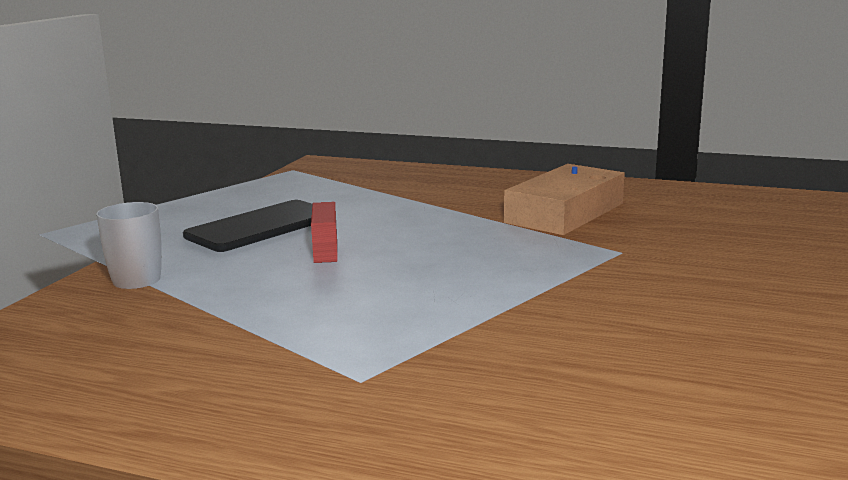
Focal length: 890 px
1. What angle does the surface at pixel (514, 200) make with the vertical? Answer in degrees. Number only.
0
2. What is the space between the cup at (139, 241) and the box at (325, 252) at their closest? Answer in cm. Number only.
12.8
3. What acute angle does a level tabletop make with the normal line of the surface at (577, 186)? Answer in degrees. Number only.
89
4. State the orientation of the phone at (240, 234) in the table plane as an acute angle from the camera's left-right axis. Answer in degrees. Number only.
46
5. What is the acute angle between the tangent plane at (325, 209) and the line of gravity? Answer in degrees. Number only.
90
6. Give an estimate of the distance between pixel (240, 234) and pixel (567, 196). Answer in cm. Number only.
31.7
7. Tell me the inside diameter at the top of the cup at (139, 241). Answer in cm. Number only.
4.7
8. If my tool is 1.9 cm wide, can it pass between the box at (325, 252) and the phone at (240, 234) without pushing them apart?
yes
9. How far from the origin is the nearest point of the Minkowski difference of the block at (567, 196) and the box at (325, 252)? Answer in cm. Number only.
17.0
